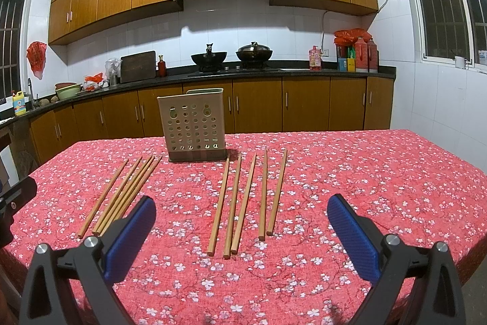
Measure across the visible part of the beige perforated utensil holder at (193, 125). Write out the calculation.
Real size ≈ 13.1 cm
Edge pixels: (162, 128), (224, 123)
Size in the image = √((224 − 162)² + (128 − 123)²) = 62 px
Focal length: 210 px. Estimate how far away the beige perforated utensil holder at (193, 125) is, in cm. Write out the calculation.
Distance from the camera = focal length × real size / size in the image = 210 × 13.1 / 62 = 44.4 cm
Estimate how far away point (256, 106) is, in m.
1.582
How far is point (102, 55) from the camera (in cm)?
183.3
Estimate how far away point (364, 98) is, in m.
1.611
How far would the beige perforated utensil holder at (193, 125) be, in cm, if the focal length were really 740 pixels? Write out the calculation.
Distance from the camera = focal length × real size / size in the image = 740 × 13.1 / 62 = 156.4 cm
